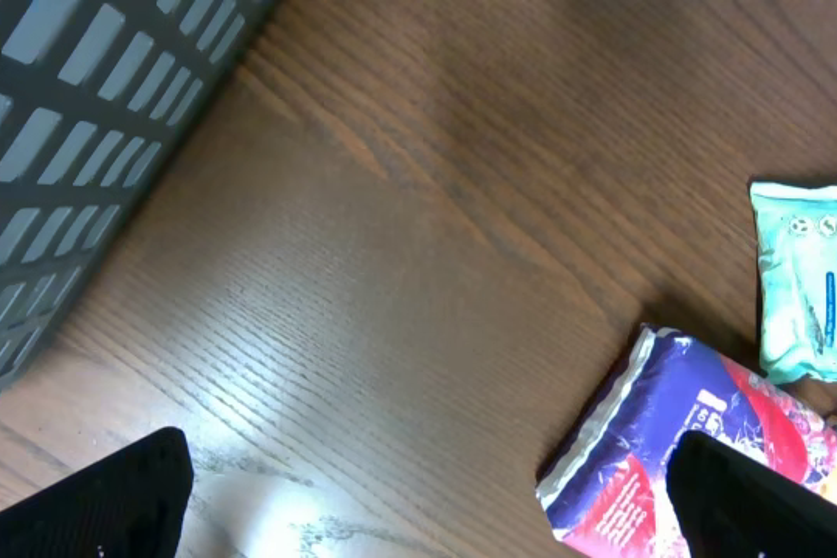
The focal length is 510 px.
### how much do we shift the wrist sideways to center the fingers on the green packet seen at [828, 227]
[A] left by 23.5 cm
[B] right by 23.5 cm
[B]

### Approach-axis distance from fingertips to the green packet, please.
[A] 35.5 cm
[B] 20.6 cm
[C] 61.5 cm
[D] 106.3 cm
[B]

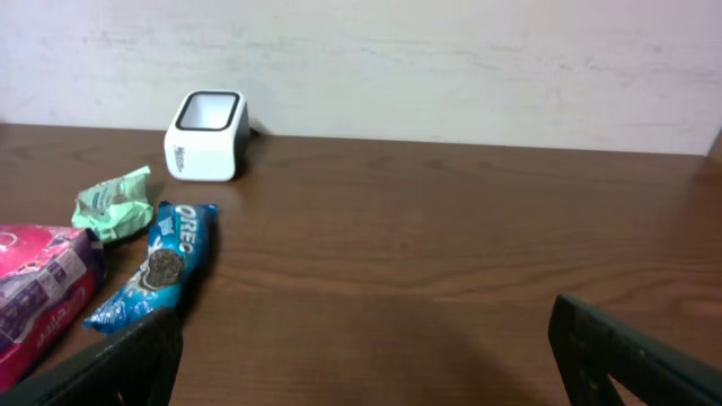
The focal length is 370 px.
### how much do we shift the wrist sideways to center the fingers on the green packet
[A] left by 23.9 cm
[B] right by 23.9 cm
[A]

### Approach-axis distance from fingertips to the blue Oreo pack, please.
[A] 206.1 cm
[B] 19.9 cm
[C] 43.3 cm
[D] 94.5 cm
[B]

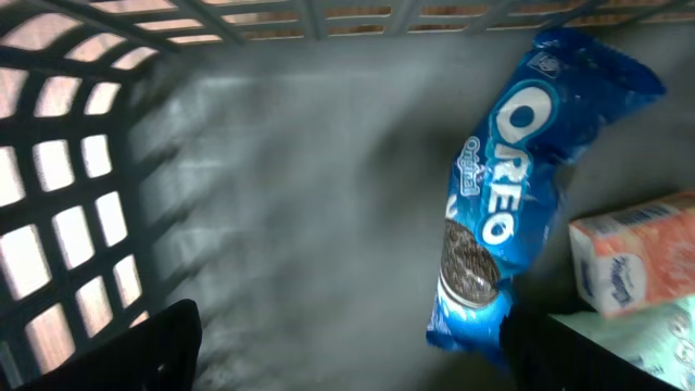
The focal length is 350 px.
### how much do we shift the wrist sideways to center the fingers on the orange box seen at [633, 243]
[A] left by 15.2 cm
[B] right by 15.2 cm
[B]

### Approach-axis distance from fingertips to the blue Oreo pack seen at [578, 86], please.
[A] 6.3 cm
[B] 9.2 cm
[B]

